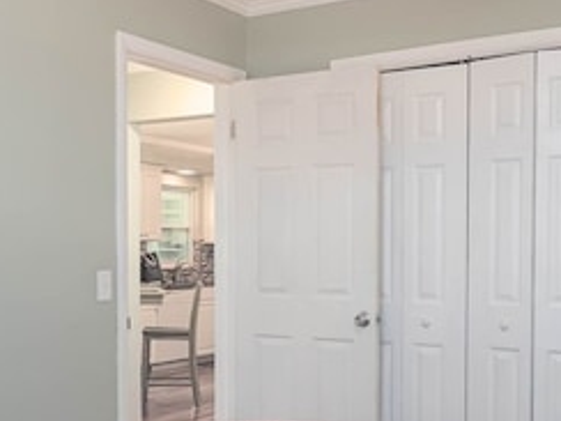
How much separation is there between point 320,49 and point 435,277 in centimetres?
127

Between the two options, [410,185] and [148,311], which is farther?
[148,311]

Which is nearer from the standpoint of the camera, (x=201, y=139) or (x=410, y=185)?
(x=410, y=185)

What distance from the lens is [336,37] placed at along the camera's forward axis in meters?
3.93

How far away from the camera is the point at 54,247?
122 inches

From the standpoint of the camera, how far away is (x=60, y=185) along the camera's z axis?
314cm

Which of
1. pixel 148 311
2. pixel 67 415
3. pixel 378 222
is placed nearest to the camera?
pixel 67 415

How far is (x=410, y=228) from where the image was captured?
12.3 ft

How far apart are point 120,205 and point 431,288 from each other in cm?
146

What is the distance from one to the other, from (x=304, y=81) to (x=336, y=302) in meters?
1.07

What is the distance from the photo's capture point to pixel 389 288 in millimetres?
3772

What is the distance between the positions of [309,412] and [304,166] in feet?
3.88

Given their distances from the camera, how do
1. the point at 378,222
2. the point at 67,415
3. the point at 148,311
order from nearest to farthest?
the point at 67,415 → the point at 378,222 → the point at 148,311

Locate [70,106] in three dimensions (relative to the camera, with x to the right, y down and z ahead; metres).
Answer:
(-0.83, -0.40, 3.19)

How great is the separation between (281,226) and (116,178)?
0.89m

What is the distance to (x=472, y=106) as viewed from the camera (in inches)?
141

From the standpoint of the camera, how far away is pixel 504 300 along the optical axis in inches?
136

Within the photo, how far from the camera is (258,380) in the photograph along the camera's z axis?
3914 millimetres

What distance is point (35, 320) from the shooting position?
9.88 ft

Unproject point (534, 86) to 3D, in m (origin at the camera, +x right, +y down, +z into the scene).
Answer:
(1.11, -0.54, 3.43)

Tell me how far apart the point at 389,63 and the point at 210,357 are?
5760mm

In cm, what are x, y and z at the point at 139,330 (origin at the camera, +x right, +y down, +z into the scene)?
(-112, 96, 633)

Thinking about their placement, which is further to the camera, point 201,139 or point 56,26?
point 201,139
